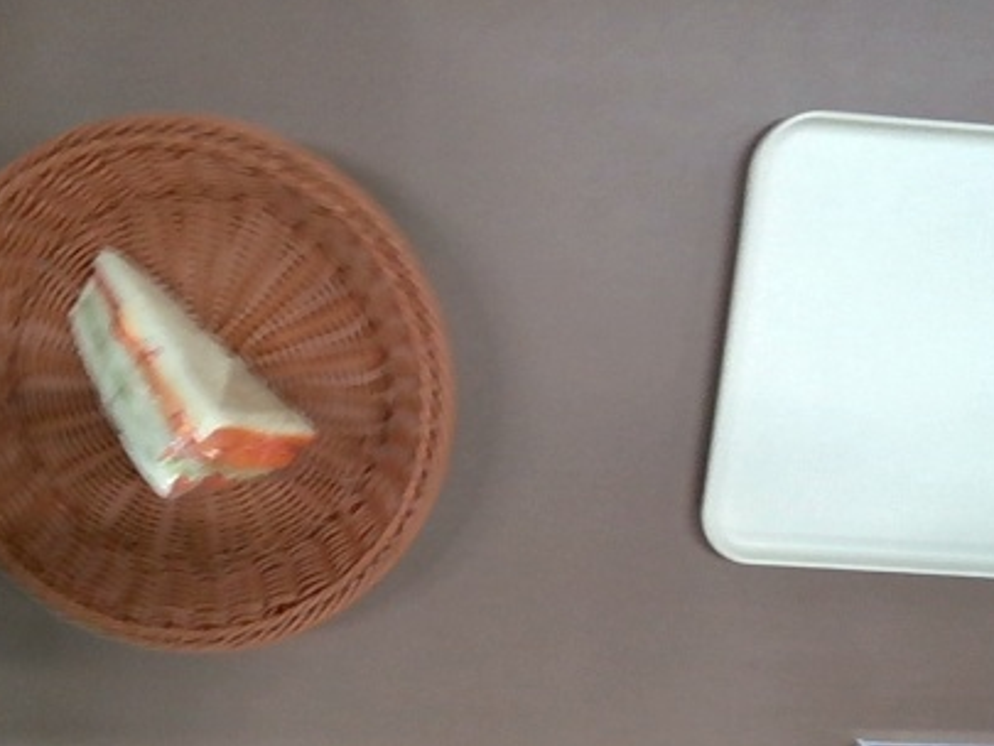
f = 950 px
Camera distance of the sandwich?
0.459 m.
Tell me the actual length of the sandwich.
0.139 m.
